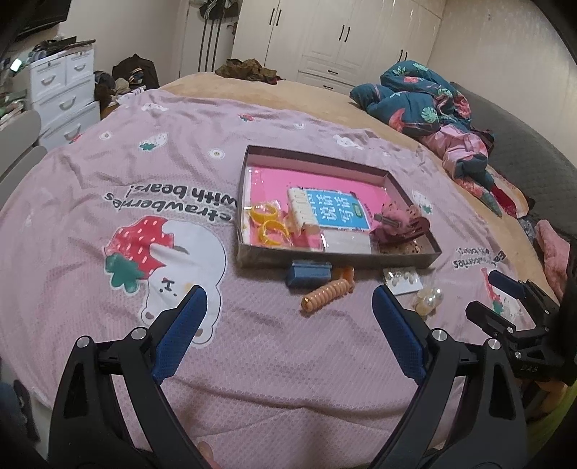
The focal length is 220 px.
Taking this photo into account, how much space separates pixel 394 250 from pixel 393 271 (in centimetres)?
4.3

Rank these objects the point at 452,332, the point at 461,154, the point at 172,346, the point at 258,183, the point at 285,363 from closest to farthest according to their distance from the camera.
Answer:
the point at 172,346 → the point at 285,363 → the point at 452,332 → the point at 258,183 → the point at 461,154

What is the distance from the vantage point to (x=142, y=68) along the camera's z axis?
1.330m

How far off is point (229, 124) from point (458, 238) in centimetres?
59.1

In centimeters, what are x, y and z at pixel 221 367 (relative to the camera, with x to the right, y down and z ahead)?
(-5.6, 11.7, 15.7)

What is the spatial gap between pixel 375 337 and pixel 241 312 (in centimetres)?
14.5

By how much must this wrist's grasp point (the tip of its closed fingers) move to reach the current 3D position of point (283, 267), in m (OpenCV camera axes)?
(-0.005, 0.008, 0.118)

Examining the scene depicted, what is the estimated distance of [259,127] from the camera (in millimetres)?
502

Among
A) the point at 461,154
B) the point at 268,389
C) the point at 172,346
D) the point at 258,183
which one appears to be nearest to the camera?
the point at 172,346

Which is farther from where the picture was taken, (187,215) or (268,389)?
(187,215)

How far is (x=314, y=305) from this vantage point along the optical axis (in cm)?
21.1

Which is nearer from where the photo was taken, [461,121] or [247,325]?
[247,325]

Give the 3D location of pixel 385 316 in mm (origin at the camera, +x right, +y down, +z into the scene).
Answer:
(47, 42, 94)

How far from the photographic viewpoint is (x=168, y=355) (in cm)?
6.4

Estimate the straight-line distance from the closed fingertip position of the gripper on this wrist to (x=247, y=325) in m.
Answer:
0.090

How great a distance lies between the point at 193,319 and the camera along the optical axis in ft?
0.305

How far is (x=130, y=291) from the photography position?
0.175m

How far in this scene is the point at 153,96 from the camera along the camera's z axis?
21.46 inches

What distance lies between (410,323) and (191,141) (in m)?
0.449

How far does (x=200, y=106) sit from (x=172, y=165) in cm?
33.8

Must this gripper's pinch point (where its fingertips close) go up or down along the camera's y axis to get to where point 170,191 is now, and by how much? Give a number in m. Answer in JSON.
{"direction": "up", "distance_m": 0.091}

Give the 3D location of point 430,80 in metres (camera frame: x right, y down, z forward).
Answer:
(0.904, -0.945, 0.947)

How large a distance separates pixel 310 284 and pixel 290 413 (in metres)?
0.135

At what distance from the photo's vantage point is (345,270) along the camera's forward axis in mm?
254

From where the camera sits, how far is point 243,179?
0.309m

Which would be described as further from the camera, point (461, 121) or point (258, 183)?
point (461, 121)

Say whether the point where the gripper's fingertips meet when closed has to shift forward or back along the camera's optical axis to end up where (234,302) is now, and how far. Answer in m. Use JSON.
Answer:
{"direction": "forward", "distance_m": 0.074}
